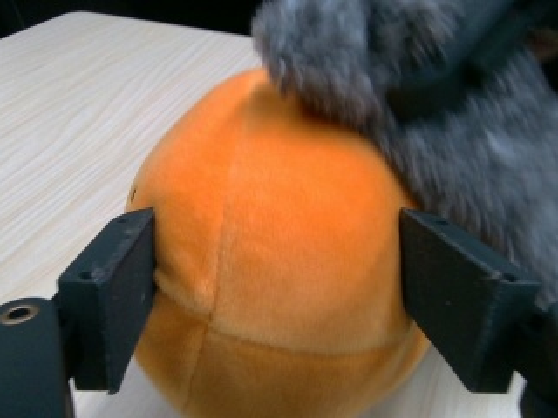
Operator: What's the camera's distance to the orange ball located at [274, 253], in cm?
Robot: About 8.2 centimeters
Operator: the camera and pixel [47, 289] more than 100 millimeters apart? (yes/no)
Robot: Yes
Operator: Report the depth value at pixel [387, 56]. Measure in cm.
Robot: About 8.9 centimeters
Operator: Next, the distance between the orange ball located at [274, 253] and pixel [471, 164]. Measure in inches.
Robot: About 2.4 inches
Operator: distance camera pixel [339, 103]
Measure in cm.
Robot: About 9.6 centimeters
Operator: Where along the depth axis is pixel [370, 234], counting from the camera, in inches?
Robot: About 3.5 inches
